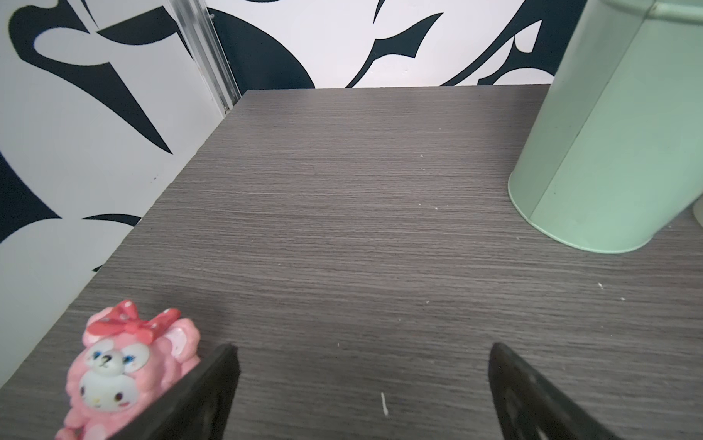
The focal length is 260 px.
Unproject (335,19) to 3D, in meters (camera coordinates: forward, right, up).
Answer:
(0.355, -0.022, 0.262)

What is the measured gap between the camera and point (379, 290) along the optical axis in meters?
0.18

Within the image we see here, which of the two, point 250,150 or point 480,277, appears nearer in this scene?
point 480,277

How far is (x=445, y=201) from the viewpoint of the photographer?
0.22 meters

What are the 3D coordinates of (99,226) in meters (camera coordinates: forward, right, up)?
(0.299, -0.284, -0.007)

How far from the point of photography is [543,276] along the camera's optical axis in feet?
0.57

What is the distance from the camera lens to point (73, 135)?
0.885 feet

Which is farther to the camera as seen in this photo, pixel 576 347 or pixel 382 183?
pixel 382 183

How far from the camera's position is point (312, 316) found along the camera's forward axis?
17.0 cm

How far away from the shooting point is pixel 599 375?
13.7cm

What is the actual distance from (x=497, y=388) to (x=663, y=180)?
145mm

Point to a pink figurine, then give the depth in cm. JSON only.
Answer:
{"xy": [119, 375], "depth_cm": 12.9}

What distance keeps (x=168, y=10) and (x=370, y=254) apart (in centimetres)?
42.7

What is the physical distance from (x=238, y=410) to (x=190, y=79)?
445 mm

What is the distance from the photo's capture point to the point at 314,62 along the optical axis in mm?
398

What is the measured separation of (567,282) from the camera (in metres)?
0.17

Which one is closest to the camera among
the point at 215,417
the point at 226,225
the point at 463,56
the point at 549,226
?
the point at 215,417

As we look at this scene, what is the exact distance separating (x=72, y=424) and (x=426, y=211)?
9.13 inches
